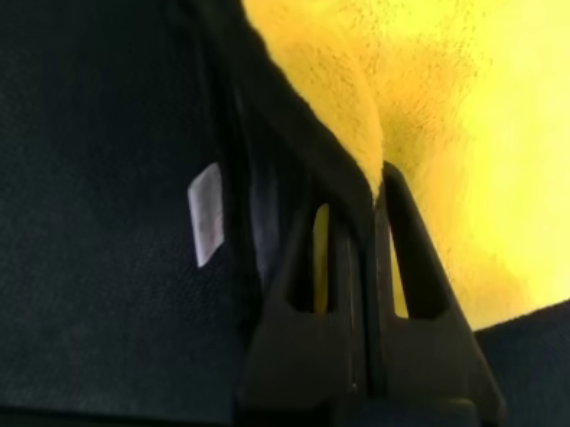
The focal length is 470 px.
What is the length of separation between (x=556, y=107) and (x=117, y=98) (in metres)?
0.138

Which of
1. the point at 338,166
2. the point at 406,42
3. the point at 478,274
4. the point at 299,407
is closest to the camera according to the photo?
the point at 299,407

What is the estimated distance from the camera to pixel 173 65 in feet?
0.422

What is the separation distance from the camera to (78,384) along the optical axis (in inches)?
5.44

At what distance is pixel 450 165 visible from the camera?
5.84 inches

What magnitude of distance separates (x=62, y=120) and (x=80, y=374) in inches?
2.87

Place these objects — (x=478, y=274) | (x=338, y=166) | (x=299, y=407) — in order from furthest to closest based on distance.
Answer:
1. (x=478, y=274)
2. (x=338, y=166)
3. (x=299, y=407)

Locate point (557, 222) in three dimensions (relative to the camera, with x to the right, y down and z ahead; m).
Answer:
(0.099, 0.003, 0.164)

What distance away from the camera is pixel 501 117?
0.484 feet

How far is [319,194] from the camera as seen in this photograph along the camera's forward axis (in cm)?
11.6

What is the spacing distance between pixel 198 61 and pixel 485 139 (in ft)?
0.305

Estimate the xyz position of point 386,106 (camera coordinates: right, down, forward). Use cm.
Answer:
(3.1, -3.3, 14.0)

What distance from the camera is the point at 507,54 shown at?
0.465ft

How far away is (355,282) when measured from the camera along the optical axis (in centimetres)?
9.8

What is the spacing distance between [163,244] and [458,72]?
10.3 centimetres

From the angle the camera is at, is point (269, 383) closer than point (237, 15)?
Yes

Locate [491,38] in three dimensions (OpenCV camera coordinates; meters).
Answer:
(0.063, -0.053, 0.139)

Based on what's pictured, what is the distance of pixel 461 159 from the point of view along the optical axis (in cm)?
14.9

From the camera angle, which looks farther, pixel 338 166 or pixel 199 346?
pixel 199 346

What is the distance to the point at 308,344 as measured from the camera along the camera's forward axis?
0.280 ft

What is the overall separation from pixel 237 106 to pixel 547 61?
3.94 inches

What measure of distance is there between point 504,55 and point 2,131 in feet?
0.477

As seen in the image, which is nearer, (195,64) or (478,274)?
(195,64)
